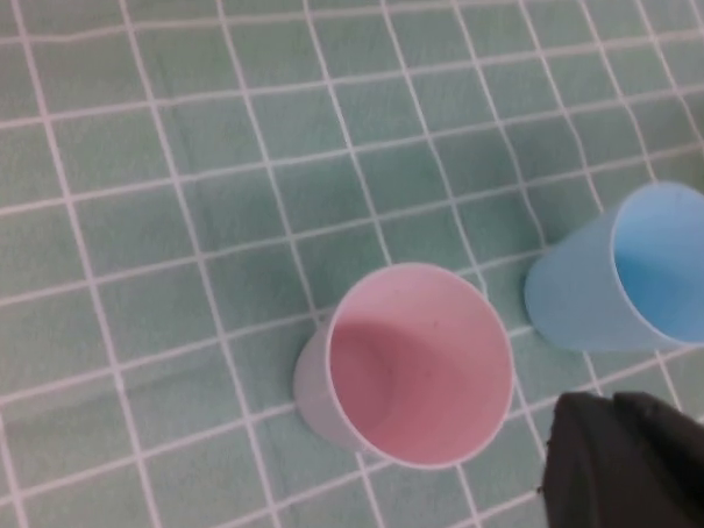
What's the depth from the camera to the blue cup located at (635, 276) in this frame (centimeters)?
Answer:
37.4 centimeters
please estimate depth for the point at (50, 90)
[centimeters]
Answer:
32.4 centimeters
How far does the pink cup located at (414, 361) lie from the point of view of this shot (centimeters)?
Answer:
32.2 centimeters
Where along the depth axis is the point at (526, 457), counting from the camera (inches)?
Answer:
13.3 inches
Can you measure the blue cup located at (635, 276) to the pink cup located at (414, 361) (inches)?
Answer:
5.3 inches
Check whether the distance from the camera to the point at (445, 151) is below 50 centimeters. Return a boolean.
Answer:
true
